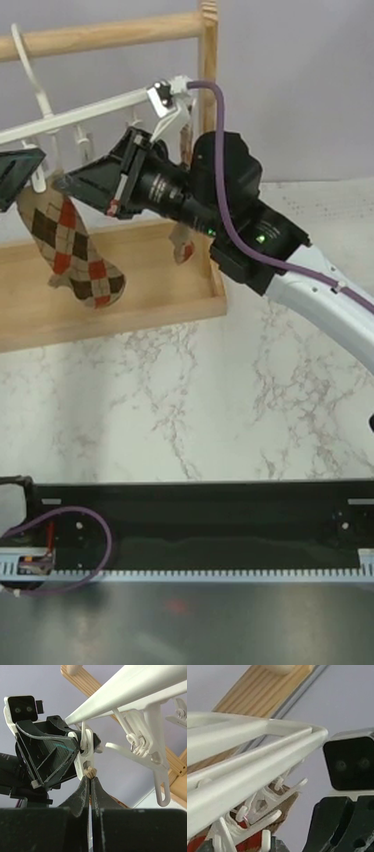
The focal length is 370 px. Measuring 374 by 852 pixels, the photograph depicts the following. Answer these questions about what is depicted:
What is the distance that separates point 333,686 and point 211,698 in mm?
361

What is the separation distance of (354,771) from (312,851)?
76 millimetres

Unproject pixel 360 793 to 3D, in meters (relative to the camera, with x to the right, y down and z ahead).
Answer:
(0.058, 0.027, 0.273)

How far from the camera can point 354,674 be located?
999 mm

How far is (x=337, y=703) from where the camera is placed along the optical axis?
3.301 feet

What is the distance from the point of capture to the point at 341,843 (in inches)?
8.68

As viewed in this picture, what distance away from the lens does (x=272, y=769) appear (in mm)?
181

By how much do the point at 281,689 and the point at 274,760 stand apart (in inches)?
7.47

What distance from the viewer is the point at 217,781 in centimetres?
13.7

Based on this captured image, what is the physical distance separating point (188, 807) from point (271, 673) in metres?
0.28

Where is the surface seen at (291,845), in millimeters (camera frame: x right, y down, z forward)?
(31, 242, 1005)

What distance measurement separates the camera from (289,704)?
103.5 cm

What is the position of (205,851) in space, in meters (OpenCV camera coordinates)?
(-0.026, 0.032, 0.122)

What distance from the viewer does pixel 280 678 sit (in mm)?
367

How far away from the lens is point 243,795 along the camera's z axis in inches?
5.81

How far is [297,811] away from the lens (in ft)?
3.32
